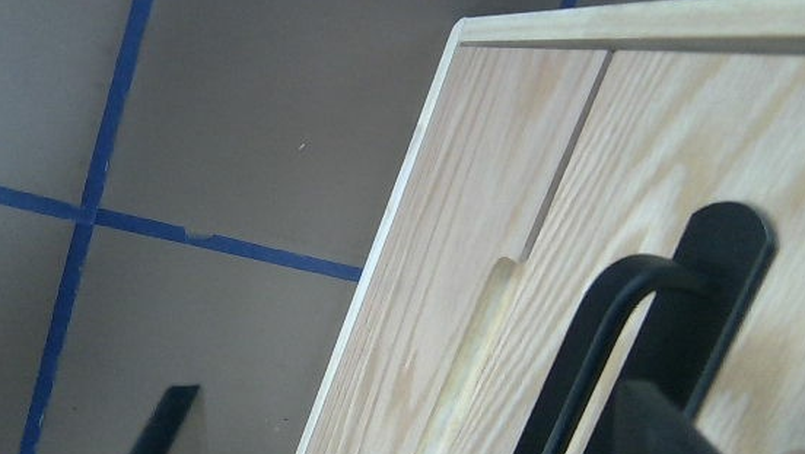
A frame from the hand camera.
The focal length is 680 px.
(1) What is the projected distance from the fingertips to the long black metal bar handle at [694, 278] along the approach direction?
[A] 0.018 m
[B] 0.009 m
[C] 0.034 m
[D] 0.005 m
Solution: [C] 0.034 m
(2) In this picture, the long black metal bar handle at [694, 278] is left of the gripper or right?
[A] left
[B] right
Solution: [B] right
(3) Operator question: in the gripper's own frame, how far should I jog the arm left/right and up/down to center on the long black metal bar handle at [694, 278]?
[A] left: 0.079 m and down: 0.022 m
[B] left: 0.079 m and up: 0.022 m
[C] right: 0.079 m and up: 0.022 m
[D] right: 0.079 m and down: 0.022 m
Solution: [C] right: 0.079 m and up: 0.022 m
